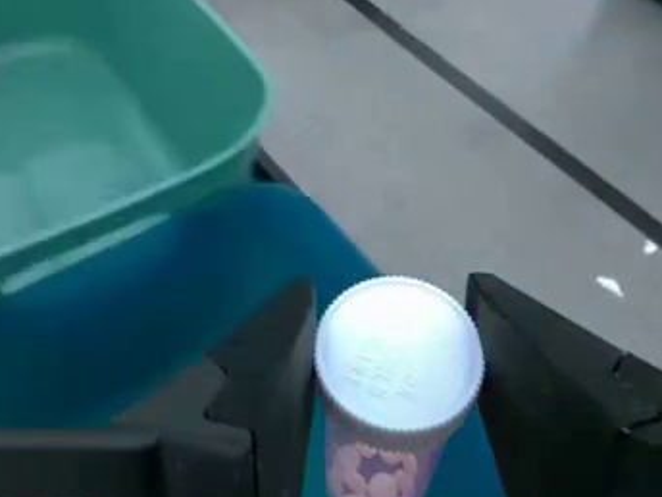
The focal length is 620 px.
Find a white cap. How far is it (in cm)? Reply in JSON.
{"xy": [399, 353], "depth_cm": 9.3}
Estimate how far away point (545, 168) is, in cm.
154.6
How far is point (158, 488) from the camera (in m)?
0.036
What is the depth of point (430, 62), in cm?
180.8
